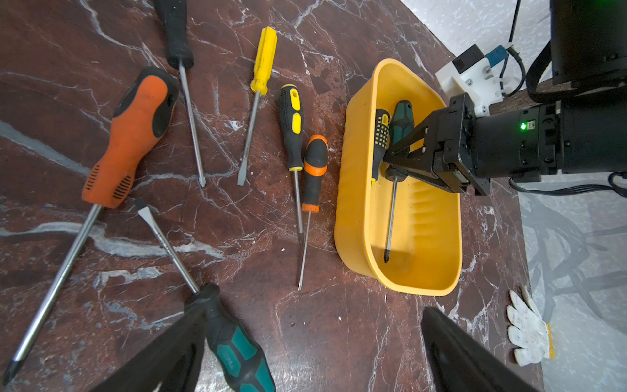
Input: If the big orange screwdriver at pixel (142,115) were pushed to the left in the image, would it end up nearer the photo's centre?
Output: no
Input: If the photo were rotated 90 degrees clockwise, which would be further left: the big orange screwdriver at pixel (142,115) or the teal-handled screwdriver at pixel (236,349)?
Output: the teal-handled screwdriver
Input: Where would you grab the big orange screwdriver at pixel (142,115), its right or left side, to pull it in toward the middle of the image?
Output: right
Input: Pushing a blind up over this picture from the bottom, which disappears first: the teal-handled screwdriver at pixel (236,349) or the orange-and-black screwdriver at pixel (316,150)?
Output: the teal-handled screwdriver
